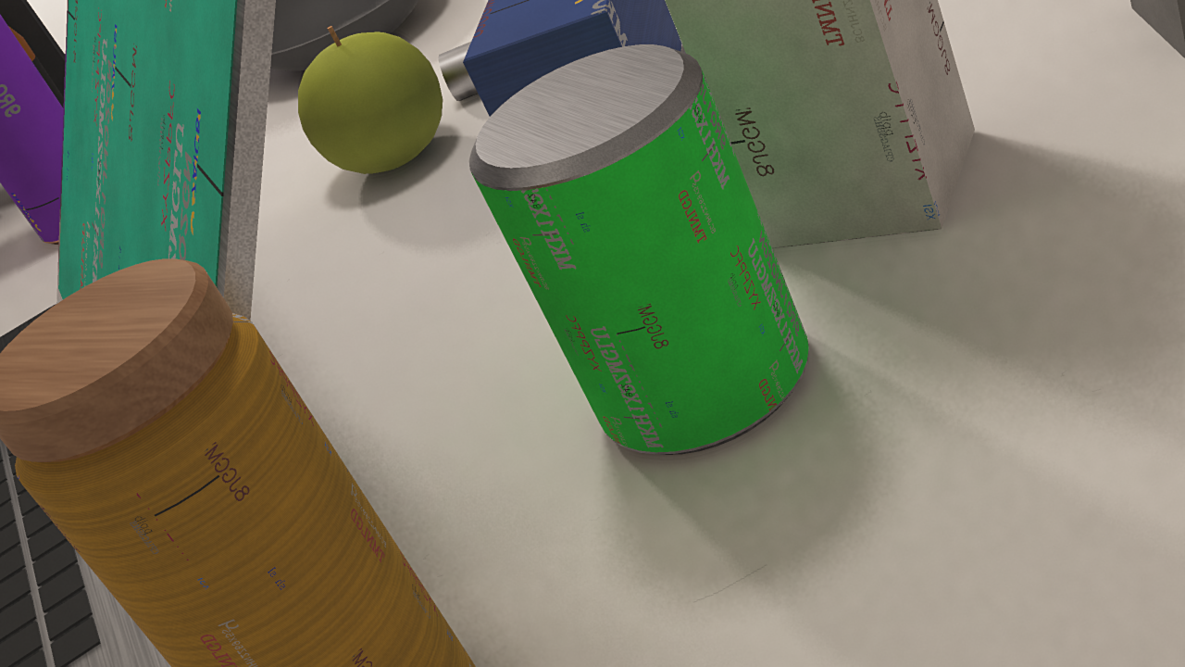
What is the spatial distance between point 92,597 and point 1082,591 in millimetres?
330

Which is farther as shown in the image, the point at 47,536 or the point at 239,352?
the point at 47,536

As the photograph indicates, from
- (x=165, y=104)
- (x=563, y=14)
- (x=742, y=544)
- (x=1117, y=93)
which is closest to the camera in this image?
(x=742, y=544)

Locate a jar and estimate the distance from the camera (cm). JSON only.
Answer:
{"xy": [205, 484], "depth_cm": 31.1}

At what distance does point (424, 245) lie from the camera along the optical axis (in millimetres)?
643

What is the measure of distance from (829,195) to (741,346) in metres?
0.097

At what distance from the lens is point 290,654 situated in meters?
0.335

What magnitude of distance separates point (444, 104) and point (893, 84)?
364 millimetres

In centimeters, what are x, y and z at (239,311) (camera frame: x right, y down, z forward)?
(-10.0, -0.6, 40.1)

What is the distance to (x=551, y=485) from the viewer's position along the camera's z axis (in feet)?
1.513

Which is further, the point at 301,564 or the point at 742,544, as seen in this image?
the point at 742,544

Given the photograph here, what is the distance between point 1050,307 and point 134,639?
310mm

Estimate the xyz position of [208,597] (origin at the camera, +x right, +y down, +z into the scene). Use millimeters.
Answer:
(-87, 60, 322)

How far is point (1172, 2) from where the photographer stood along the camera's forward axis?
0.506m

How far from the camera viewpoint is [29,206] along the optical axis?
0.819m

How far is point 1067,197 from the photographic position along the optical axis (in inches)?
18.73

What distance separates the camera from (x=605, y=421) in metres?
0.453

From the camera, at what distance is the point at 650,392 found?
0.429 metres
